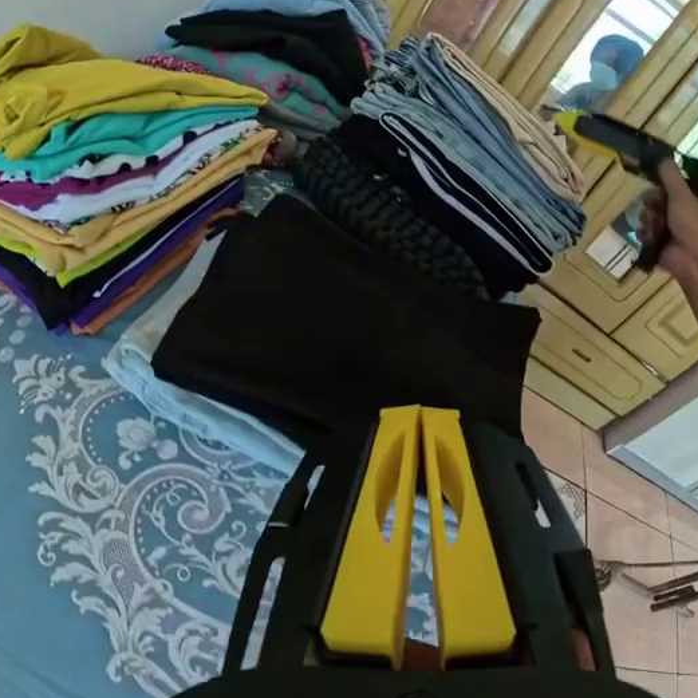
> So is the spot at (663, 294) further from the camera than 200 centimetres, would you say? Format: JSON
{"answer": false}
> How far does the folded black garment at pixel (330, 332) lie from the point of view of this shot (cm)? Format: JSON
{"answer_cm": 43.0}
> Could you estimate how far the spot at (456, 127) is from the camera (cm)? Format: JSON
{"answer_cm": 60.3}
